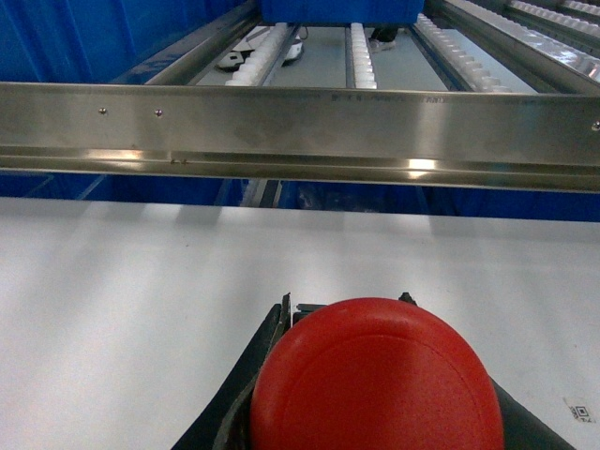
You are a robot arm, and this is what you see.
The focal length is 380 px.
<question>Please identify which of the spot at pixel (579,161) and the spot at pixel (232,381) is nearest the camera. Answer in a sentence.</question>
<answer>Pretty sure it's the spot at pixel (232,381).</answer>
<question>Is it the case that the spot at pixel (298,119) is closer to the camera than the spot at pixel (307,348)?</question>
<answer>nope</answer>
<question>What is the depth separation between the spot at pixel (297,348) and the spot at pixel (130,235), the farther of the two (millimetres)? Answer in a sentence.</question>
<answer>The spot at pixel (130,235) is farther by 397 millimetres.</answer>
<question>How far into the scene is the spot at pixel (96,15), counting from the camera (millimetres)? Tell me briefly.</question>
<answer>389 millimetres.</answer>
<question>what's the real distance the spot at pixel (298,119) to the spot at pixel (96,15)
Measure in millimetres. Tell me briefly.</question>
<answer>About 247 millimetres apart.</answer>
